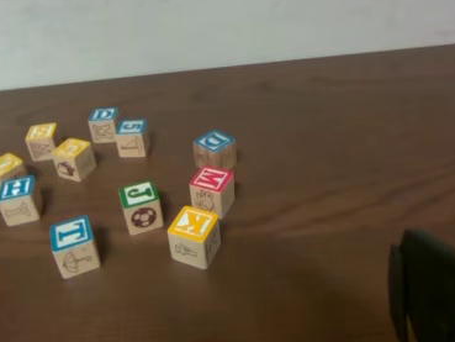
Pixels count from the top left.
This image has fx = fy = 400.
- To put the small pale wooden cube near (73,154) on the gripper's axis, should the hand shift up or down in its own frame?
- down
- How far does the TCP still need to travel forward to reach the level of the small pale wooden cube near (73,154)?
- roughly 10.9 inches
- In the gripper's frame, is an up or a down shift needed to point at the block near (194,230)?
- down
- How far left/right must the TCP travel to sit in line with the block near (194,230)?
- right by 0.3 inches
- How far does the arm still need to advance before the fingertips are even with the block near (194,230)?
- roughly 6.5 inches
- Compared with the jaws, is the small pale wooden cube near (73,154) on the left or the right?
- left
